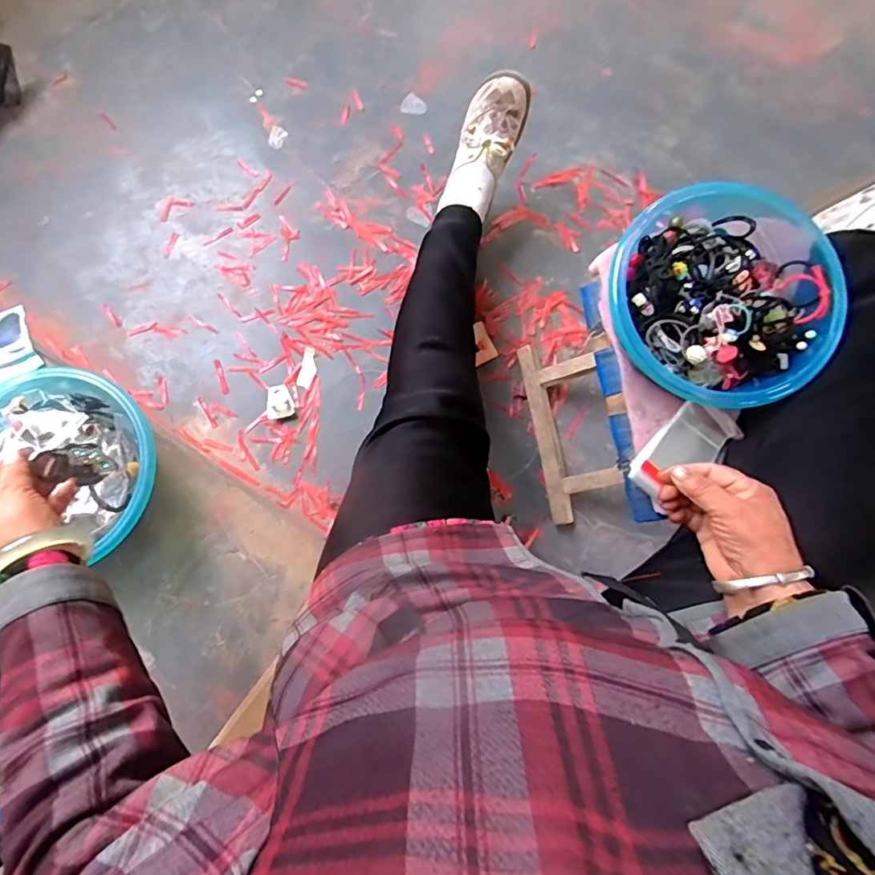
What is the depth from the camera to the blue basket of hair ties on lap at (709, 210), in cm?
50.8
